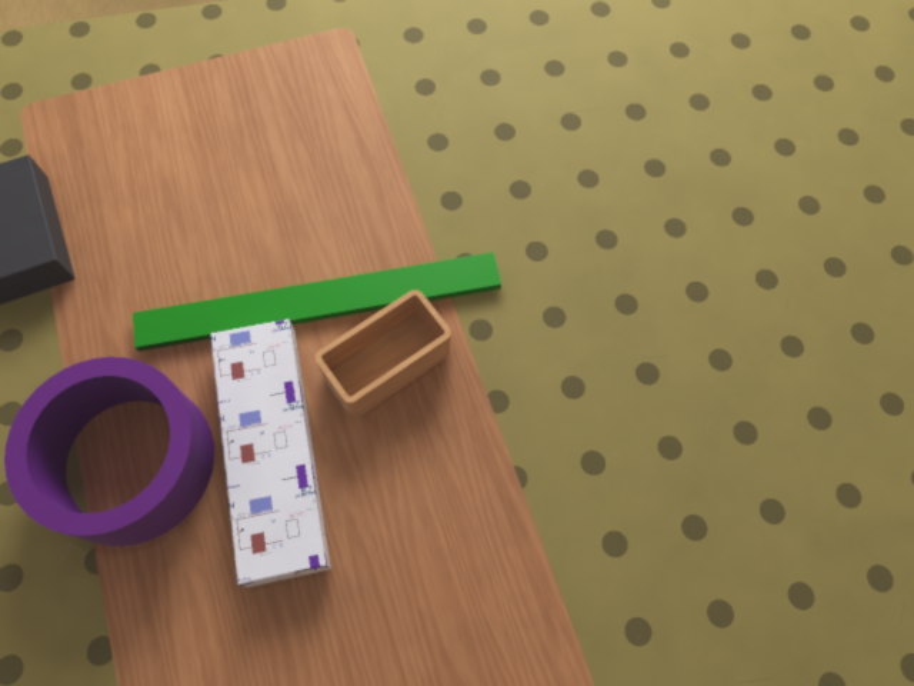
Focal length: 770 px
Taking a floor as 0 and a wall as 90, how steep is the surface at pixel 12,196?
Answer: 0 degrees.
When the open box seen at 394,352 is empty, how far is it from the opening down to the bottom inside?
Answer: 2.8 centimetres.
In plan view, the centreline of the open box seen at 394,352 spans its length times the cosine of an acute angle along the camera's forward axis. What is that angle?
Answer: 50 degrees.
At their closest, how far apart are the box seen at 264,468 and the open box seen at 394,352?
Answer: 1.3 centimetres.
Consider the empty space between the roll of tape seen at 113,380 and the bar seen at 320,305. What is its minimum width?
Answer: 2.1 centimetres.
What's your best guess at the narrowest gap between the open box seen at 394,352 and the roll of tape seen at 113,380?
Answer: 7.4 centimetres.
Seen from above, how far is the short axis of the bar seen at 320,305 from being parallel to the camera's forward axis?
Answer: 11 degrees.
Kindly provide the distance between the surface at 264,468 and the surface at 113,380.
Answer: 9.9 centimetres.
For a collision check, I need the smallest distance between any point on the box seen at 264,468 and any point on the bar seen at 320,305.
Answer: 0.5 centimetres.
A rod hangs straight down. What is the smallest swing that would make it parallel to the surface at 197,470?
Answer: 0 degrees.
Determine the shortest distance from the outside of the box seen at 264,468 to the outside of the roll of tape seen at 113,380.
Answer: 1.0 centimetres.
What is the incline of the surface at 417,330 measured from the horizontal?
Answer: 1 degree.
